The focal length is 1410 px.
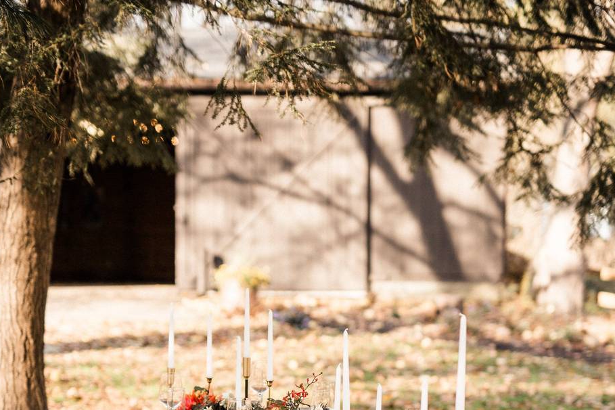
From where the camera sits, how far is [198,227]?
2190cm

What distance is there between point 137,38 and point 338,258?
34.7 feet

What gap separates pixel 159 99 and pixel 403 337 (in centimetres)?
749

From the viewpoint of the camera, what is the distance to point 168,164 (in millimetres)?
11406

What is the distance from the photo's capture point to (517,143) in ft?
32.4

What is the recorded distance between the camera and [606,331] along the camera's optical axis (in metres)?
18.5

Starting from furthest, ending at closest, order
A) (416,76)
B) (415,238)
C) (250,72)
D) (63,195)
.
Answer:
(63,195), (415,238), (416,76), (250,72)

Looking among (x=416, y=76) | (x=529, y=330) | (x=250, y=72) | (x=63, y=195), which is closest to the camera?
(x=250, y=72)

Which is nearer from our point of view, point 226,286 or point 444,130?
point 444,130

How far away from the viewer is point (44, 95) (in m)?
6.78

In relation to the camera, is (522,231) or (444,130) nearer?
(444,130)

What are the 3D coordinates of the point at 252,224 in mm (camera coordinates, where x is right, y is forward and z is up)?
(-858, 21874, -309)

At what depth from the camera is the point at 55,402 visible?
11.7 m

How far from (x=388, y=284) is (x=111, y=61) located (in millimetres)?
11287

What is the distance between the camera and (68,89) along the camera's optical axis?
28.0ft

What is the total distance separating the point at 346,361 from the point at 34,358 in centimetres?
498

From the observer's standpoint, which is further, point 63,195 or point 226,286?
point 63,195

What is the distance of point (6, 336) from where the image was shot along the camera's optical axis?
8.62 metres

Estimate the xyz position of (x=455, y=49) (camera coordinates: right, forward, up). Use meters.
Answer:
(0.84, 8.01, 0.88)

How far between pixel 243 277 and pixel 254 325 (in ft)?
4.36

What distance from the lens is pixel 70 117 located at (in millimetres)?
8624

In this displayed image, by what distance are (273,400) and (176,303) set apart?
15287mm

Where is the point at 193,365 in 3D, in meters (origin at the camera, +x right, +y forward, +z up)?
(-1.16, 14.46, -1.64)
